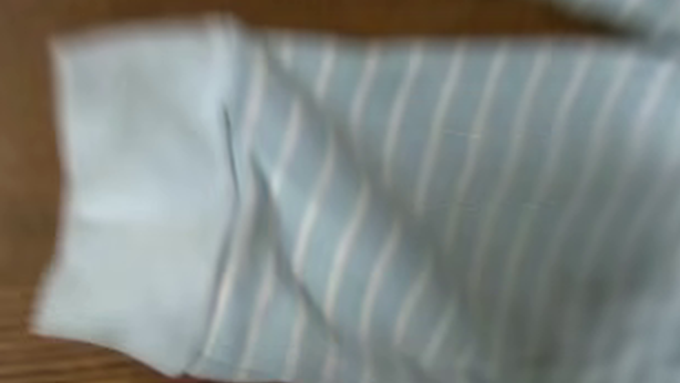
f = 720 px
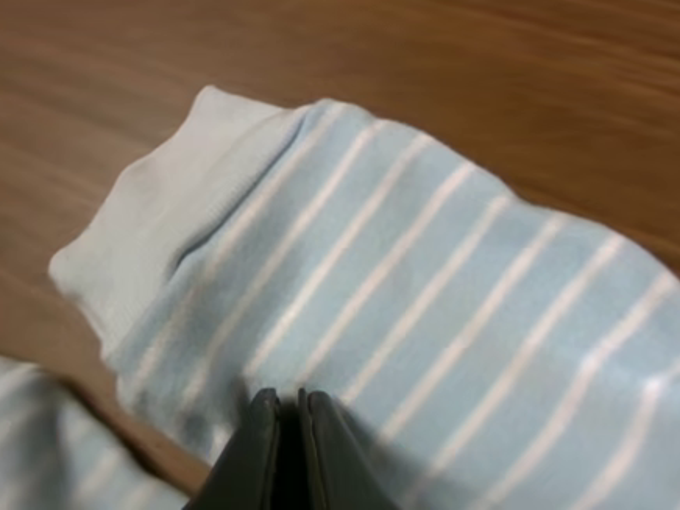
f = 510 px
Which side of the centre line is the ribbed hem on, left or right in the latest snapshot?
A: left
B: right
A
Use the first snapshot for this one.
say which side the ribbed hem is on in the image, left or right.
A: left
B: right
A
